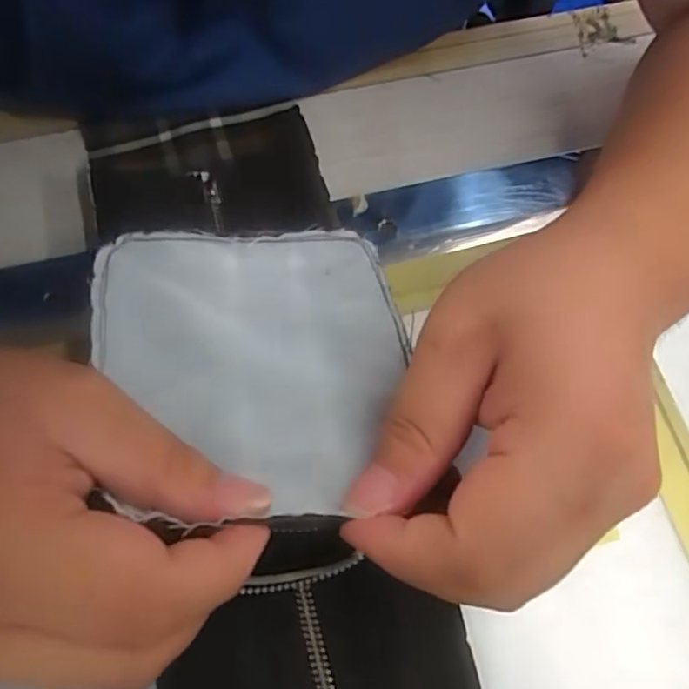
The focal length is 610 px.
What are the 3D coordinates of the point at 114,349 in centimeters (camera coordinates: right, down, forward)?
(-8.5, 0.2, 22.5)

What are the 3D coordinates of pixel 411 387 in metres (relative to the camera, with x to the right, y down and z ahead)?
(0.021, 0.013, 0.189)

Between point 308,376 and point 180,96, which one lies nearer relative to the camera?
point 308,376

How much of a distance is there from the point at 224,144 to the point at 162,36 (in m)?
0.059

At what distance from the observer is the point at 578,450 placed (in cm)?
15.1

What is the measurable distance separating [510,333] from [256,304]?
0.116 meters

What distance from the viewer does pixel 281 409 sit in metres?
0.223

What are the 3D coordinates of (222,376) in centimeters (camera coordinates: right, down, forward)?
(-4.6, 1.2, 22.8)

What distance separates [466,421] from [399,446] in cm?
2.2

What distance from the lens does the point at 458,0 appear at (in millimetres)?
312

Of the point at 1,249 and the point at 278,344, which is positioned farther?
the point at 1,249

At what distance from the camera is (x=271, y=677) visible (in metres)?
0.227

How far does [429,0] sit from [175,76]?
137 mm

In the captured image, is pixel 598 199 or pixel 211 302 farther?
pixel 211 302

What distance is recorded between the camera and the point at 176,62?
1.037 feet

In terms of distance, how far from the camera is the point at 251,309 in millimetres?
250

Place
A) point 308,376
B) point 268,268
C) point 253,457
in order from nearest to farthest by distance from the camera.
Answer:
1. point 253,457
2. point 308,376
3. point 268,268

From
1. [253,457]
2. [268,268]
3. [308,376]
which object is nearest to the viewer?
[253,457]

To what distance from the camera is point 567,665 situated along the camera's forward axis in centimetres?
23.6

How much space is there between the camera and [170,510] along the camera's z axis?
17.3 cm

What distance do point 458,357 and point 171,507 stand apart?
93 mm

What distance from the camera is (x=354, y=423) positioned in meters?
0.219
